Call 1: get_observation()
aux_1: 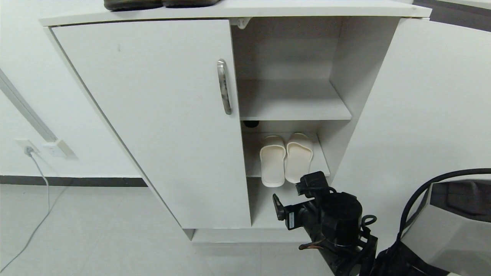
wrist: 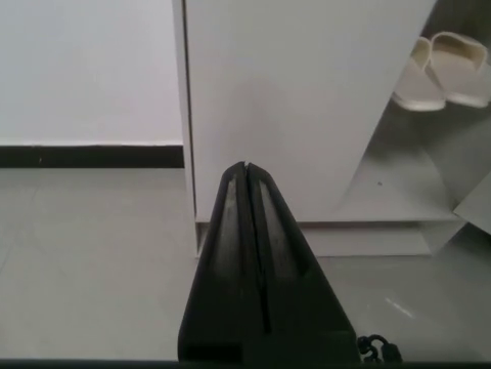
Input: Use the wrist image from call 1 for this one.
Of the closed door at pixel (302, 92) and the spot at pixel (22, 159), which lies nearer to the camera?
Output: the closed door at pixel (302, 92)
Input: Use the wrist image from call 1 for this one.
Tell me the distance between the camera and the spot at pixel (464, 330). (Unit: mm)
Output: 568 millimeters
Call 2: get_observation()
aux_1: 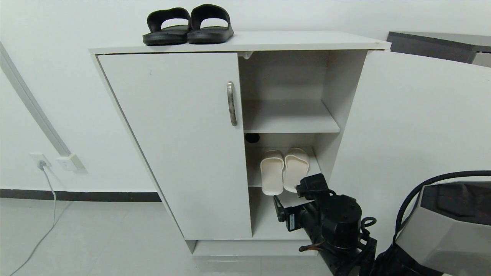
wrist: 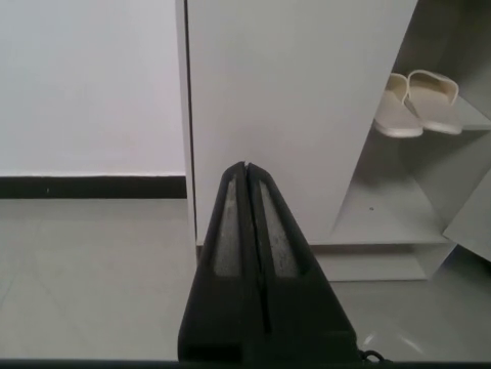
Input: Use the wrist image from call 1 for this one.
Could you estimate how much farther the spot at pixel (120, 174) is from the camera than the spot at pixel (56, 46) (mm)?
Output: 173 millimeters
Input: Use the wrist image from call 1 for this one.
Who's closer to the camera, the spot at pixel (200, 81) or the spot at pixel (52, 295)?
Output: the spot at pixel (200, 81)
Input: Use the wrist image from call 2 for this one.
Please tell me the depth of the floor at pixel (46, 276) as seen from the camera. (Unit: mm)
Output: 576 millimeters
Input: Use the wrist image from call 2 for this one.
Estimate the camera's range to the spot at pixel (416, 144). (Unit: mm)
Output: 657 millimeters
